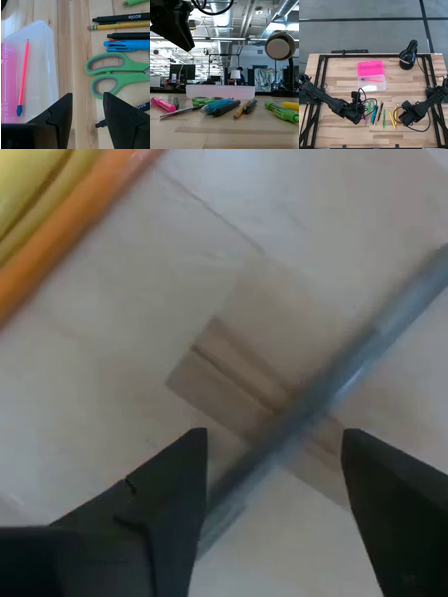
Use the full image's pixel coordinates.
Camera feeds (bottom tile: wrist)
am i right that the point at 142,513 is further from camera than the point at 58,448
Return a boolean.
False
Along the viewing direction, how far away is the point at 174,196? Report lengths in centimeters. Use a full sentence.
The camera is separated from the point at 174,196 by 10.0 centimetres.
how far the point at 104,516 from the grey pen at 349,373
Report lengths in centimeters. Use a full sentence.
The distance of the point at 104,516 from the grey pen at 349,373 is about 7.3 centimetres.
